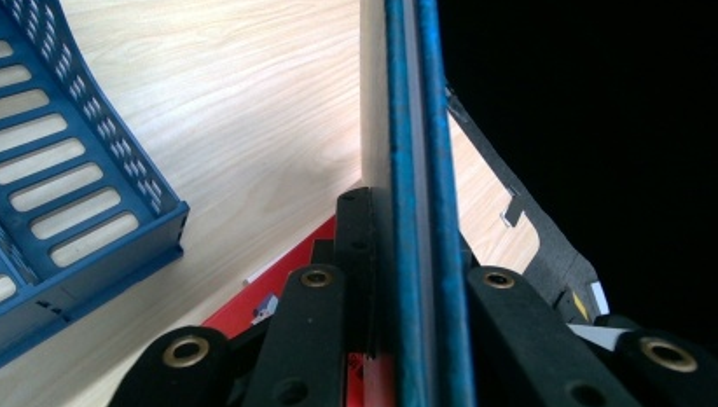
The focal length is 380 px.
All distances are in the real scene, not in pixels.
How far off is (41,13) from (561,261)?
158.3 centimetres

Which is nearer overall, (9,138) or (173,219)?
(173,219)

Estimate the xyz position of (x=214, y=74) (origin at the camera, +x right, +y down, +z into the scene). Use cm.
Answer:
(-14.3, -12.7, 37.0)

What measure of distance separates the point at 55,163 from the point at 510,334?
0.340m

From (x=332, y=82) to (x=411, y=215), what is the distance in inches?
15.82

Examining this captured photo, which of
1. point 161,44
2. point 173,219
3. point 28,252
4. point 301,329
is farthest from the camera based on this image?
point 161,44

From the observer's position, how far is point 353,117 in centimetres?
43.4

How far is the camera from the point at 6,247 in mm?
202

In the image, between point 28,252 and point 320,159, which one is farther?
point 320,159

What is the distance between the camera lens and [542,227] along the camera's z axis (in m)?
1.443

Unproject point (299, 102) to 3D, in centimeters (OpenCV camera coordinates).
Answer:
(-6.4, -10.9, 40.7)

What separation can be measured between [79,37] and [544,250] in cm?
146.6

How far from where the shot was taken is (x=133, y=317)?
27.3cm

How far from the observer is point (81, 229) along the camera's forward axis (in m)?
0.273

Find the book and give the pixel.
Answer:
(411,124)

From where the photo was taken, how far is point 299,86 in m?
0.414

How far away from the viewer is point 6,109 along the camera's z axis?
278mm

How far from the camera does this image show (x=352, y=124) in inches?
16.92
